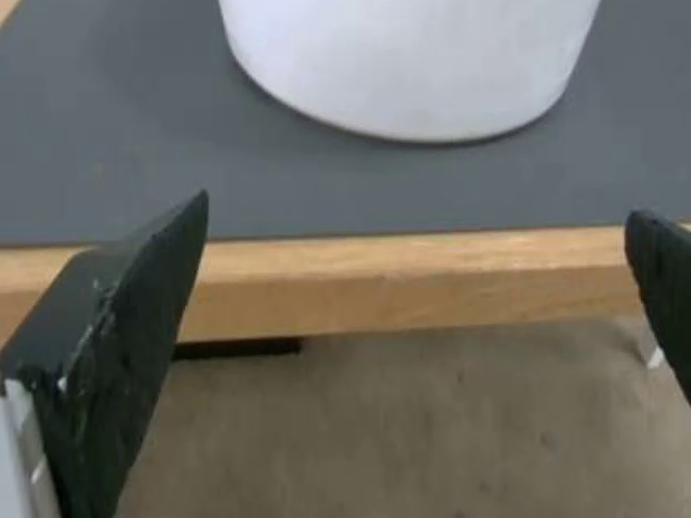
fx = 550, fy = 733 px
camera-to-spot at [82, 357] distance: 8.2 centimeters
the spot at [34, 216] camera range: 20.6 centimeters
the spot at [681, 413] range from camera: 115.3 centimeters
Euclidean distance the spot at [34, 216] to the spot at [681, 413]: 129.7 centimeters
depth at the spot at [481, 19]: 21.8 centimeters
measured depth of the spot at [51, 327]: 8.6 centimeters
